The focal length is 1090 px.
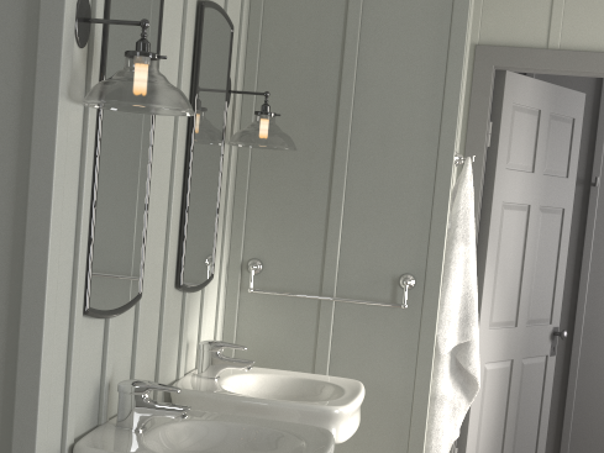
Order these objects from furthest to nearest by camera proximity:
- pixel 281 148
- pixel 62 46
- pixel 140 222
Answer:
pixel 281 148, pixel 140 222, pixel 62 46

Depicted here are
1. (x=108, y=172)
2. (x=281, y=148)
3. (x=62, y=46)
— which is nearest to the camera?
(x=62, y=46)

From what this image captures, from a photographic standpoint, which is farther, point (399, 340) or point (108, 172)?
point (399, 340)

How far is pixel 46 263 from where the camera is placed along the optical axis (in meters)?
2.17

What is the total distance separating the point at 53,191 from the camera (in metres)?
2.17

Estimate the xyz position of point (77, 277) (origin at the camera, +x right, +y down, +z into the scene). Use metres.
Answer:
(-0.49, 0.11, 2.34)

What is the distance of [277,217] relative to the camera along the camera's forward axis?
3901 mm

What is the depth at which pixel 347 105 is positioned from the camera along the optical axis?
3.85 m

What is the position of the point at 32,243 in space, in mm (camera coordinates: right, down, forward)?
(-540, 35, 2174)

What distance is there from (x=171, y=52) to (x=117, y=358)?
0.84 metres

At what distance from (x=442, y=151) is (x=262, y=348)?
95 cm

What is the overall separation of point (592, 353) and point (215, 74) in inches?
134

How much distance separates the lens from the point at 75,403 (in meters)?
2.39

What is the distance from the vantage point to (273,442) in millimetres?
2738

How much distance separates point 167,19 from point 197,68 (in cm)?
30

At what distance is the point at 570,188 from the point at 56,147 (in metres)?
3.72

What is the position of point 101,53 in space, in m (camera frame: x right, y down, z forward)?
(-0.43, -0.37, 2.37)

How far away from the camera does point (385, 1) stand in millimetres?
3835

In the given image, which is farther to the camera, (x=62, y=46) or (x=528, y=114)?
(x=528, y=114)

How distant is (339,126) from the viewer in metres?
3.85

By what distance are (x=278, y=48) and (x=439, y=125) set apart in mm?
625

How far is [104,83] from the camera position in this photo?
7.21 feet
